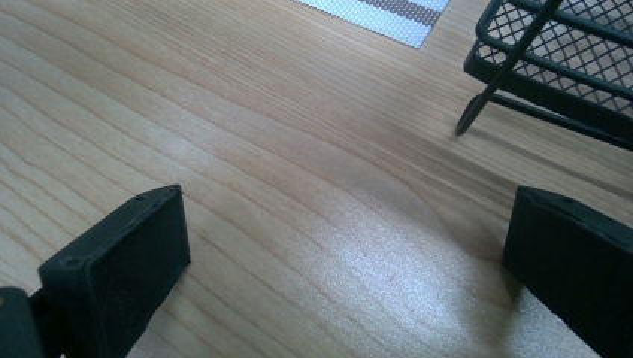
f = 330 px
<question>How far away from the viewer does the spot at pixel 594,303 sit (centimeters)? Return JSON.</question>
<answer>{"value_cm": 6.2}</answer>
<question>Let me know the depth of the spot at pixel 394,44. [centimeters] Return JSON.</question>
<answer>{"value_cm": 13.5}</answer>
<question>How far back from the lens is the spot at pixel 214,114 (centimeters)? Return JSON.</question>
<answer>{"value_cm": 12.0}</answer>
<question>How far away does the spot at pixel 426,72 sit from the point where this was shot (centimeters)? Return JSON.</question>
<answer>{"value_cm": 12.8}</answer>
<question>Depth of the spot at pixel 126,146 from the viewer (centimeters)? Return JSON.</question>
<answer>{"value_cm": 11.4}</answer>
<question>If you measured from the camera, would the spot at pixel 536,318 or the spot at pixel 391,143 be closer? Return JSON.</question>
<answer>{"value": "spot at pixel 536,318"}</answer>
